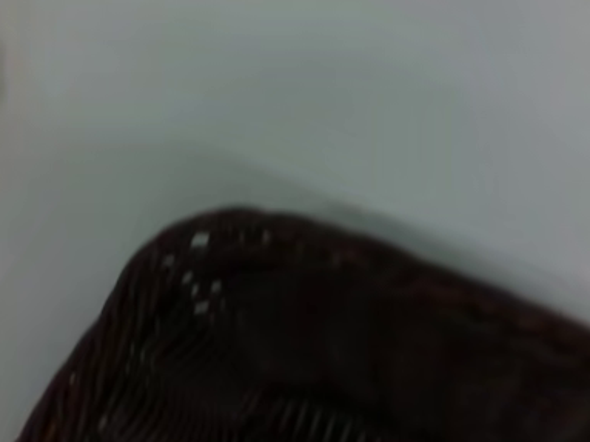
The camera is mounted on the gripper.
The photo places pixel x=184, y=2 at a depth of 42.3 centimetres.
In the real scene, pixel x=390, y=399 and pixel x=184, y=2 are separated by 20.5 centimetres, point to point.
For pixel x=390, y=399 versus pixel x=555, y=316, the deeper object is pixel x=390, y=399.
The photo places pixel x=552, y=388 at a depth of 26.6 centimetres.
